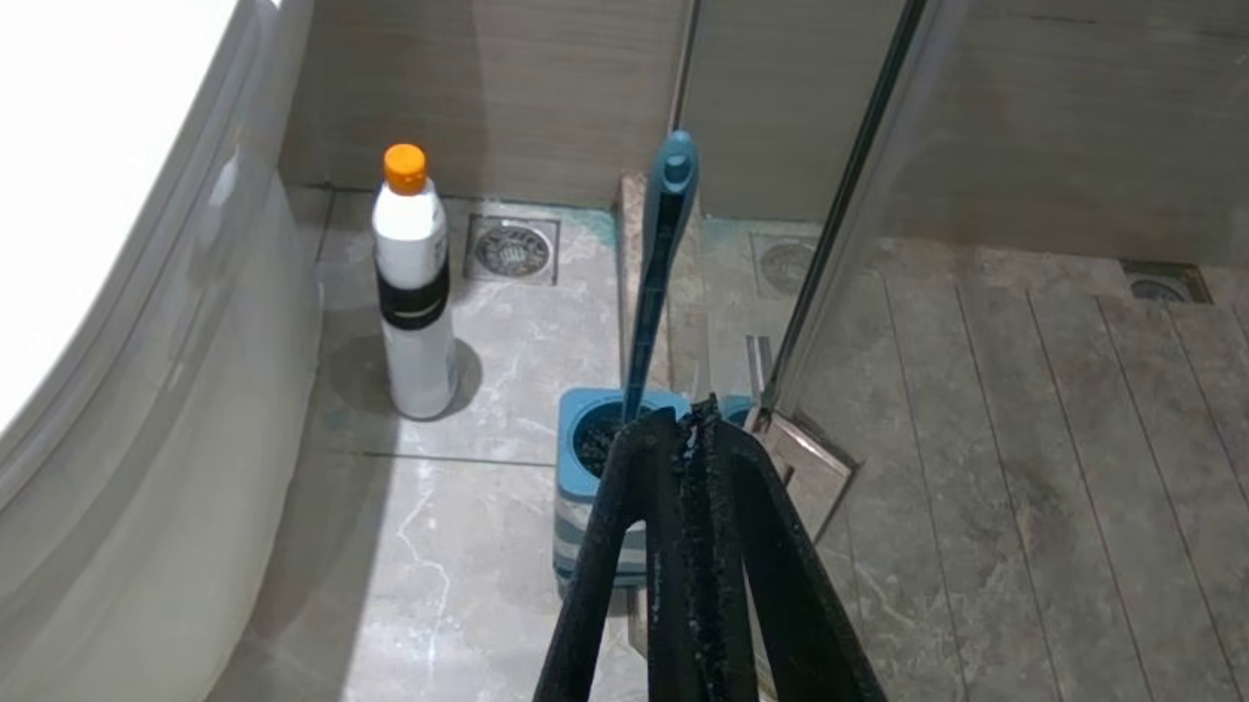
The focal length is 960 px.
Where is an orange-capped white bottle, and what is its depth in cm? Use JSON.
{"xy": [414, 289], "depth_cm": 77.9}
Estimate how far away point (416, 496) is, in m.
0.868
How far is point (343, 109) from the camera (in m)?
0.985
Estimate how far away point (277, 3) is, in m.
0.548
